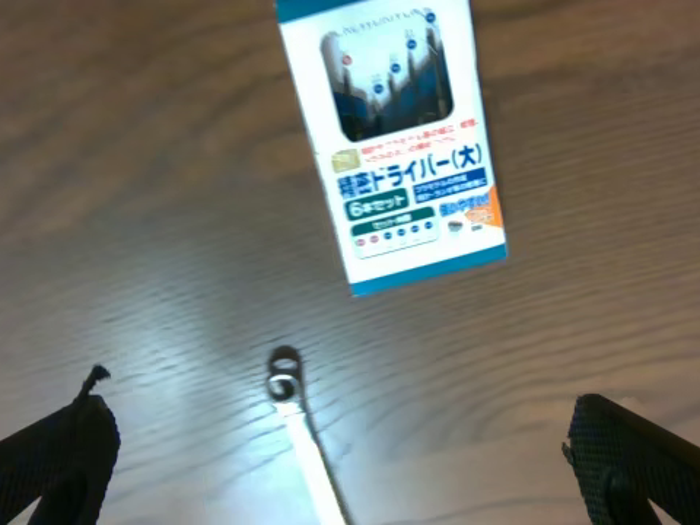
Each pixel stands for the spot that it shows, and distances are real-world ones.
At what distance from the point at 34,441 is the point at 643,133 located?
0.870 feet

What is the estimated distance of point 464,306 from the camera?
0.254 metres

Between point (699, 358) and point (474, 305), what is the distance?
0.453 feet

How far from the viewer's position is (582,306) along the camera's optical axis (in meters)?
0.258

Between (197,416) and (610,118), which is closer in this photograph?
(610,118)

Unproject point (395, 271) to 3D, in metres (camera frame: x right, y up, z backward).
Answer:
(0.021, -0.004, -0.222)

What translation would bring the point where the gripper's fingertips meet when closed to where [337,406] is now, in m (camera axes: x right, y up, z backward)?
(-0.005, -0.047, -0.173)

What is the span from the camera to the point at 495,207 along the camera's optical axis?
0.704 ft

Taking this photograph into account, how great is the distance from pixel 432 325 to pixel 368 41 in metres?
0.144

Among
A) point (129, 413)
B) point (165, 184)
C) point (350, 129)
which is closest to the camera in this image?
point (350, 129)

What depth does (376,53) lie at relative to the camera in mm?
194

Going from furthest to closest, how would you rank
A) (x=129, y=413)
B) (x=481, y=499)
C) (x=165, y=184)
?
(x=481, y=499) > (x=129, y=413) > (x=165, y=184)

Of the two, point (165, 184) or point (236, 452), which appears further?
point (236, 452)

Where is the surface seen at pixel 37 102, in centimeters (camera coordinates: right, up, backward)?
(-14.2, 7.2, -20.9)

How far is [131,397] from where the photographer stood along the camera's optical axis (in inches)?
10.17

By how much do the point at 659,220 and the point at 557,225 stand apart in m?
0.054

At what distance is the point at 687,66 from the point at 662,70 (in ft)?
0.039

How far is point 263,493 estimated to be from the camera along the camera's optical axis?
284mm

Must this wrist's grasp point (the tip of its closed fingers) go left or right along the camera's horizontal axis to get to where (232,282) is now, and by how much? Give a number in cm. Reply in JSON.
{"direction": "left", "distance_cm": 5.8}

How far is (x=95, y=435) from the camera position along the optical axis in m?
0.087

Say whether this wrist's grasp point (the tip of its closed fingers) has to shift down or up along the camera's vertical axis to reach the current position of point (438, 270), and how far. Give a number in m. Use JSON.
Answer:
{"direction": "up", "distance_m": 0.031}

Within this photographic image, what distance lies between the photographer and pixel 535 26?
0.699 feet

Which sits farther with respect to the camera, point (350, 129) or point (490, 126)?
point (490, 126)

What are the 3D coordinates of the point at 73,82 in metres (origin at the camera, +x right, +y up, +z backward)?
(-0.124, 0.081, -0.207)

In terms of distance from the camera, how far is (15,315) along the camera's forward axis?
9.42 inches

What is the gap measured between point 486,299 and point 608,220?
0.073 m

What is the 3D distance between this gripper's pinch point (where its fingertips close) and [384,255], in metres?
0.131
